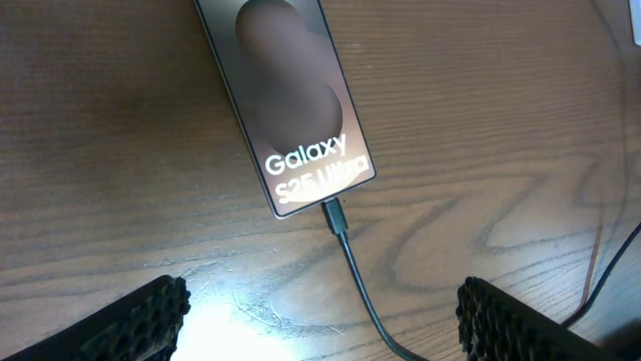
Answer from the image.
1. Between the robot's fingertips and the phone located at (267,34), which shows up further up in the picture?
the phone located at (267,34)
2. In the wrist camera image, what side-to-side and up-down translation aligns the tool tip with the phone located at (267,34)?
left by 1.3 inches / up by 2.6 inches
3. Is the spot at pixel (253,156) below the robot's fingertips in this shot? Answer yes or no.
no
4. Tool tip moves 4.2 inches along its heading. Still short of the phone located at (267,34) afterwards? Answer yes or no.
yes
